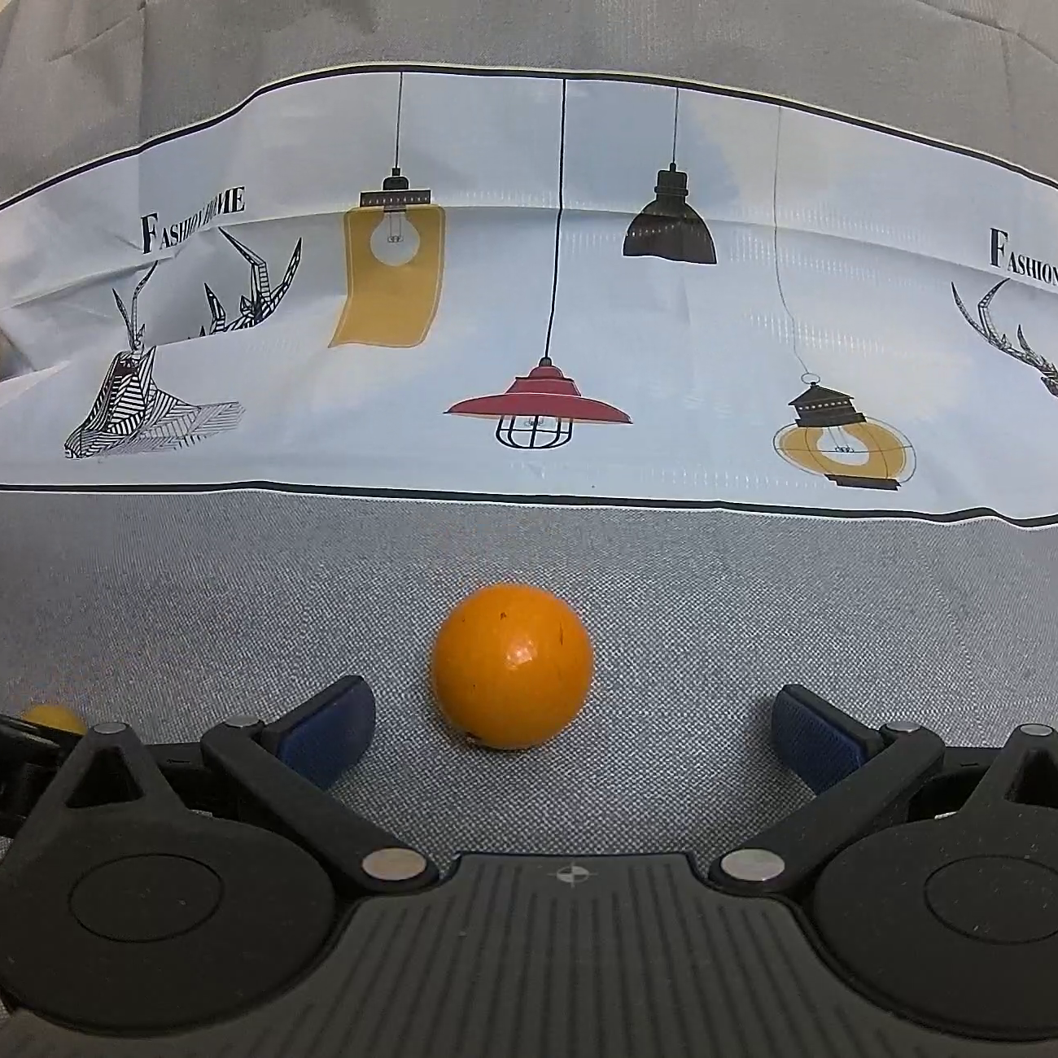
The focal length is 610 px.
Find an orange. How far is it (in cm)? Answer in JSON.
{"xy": [510, 666], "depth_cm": 12.7}
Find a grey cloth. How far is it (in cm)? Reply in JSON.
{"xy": [744, 602], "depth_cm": 17.8}
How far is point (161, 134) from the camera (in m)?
0.268
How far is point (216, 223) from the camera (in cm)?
29.2
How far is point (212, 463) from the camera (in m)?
0.235
